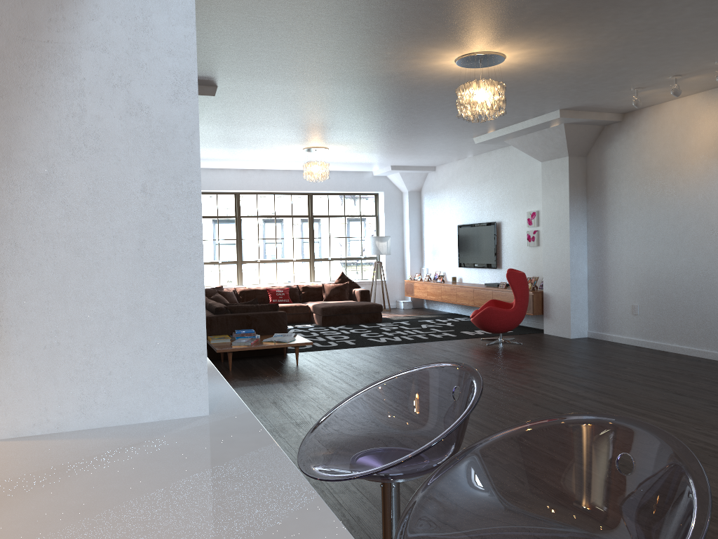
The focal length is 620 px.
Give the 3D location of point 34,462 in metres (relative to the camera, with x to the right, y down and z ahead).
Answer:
(-0.77, 0.45, 1.47)

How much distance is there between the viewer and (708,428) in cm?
442

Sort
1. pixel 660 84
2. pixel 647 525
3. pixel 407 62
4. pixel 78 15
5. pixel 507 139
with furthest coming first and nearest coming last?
1. pixel 507 139
2. pixel 660 84
3. pixel 407 62
4. pixel 78 15
5. pixel 647 525

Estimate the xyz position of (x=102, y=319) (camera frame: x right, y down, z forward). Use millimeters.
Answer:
(-716, 140, 1738)

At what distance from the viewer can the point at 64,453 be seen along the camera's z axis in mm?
1521

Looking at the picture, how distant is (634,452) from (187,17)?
1602mm

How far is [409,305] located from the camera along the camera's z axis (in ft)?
44.1

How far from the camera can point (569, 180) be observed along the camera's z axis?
28.4 feet

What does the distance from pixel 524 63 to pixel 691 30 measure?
136cm

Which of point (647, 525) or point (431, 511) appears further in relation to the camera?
point (431, 511)

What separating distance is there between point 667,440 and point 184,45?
5.18 ft

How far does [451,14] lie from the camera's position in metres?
4.43

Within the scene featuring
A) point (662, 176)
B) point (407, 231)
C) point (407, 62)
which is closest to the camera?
point (407, 62)

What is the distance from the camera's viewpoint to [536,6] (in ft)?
14.2

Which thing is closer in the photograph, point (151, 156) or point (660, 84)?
point (151, 156)

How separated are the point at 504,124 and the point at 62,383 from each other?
306 inches

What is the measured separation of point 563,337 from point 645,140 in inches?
113

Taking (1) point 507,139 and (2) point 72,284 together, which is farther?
(1) point 507,139

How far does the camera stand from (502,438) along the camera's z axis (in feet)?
4.21

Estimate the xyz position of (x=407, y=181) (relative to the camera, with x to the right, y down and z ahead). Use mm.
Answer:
(1023, -1874, 13243)

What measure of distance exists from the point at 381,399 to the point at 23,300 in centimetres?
103

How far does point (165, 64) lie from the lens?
1.78m

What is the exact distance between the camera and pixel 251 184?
12.6 metres
